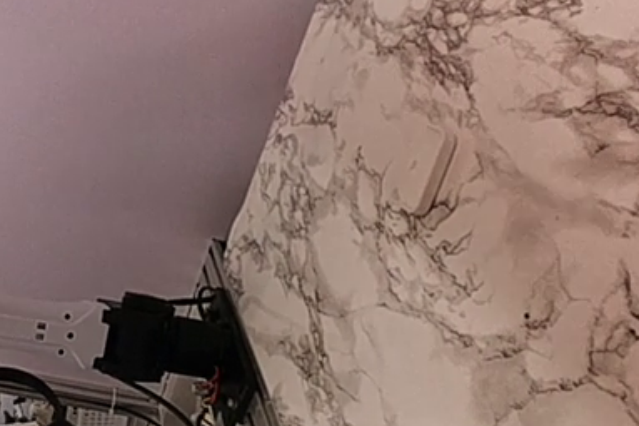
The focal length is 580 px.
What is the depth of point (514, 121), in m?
0.275
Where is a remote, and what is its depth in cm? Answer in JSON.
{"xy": [432, 176], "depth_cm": 33.9}
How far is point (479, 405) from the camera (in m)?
0.263
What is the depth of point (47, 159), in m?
0.694
